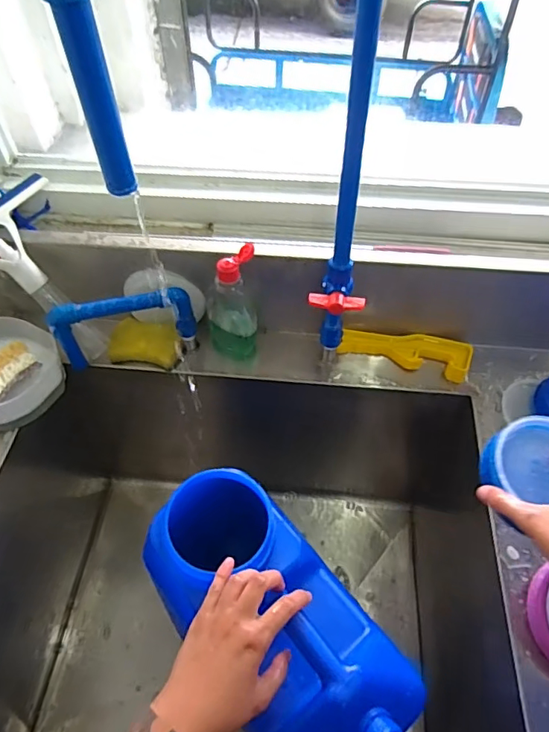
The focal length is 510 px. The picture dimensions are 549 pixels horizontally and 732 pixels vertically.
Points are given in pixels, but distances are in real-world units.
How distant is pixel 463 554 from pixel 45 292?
2.116 feet

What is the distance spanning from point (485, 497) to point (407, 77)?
2222 millimetres

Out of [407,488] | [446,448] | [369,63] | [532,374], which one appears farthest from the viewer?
[407,488]

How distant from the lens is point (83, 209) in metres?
0.727

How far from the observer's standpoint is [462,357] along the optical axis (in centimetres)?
70.4

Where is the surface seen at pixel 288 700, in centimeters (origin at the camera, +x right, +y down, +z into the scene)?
(1.4, 32.9, 49.9)

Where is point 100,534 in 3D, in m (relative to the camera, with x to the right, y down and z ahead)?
(-0.325, 0.313, 0.944)

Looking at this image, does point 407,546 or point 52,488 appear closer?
point 52,488

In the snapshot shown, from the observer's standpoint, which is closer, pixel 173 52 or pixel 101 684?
pixel 101 684

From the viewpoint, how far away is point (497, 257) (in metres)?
0.679

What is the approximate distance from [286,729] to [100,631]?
466mm

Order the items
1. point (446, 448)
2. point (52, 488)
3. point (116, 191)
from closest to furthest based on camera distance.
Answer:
point (116, 191)
point (52, 488)
point (446, 448)

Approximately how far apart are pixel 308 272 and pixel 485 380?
28.5 cm

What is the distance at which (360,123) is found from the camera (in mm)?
466

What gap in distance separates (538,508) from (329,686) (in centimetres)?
24.8

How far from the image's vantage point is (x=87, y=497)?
0.909 meters

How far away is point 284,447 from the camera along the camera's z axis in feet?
3.186

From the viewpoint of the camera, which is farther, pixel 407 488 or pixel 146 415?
pixel 146 415

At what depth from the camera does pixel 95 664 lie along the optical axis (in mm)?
803

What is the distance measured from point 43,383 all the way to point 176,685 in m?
0.406

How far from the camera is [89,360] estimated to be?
0.722 metres

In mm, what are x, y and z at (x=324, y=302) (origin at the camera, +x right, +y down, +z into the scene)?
(59, -75, 599)

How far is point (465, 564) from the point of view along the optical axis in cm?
64.8
